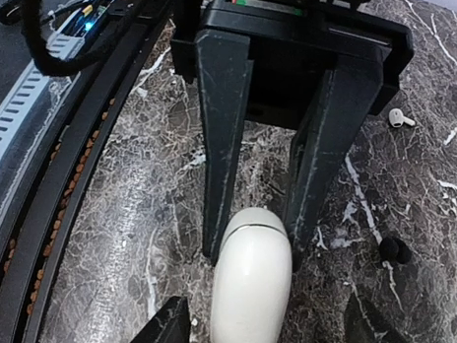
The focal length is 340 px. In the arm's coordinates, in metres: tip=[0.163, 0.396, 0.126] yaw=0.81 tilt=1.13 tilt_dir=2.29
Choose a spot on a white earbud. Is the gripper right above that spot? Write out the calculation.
White earbud: pixel (397, 118)
Where the gripper would land: (267, 313)
Offset right in the image ≈ 0.151 m
Offset up in the image ≈ 0.198 m
Image right, in the arm's axes = (cos(yaw), sin(yaw)) = (cos(0.81), sin(0.81)) = (0.689, 0.724)
Image up, in the arm's axes = (-sin(yaw), cos(yaw)) = (-0.724, 0.689)
Move = offset right × image right + offset up × image up = 0.151 × (0.689, 0.724) + 0.198 × (-0.724, 0.689) = (-0.039, 0.246) m
New position = tip + move = (0.163, 0.396) + (-0.039, 0.246) = (0.124, 0.642) m
Distance to move = √((-0.039)² + 0.246²) = 0.249 m
Lined up (within 0.02 m)? 0.249 ≥ 0.02, so no
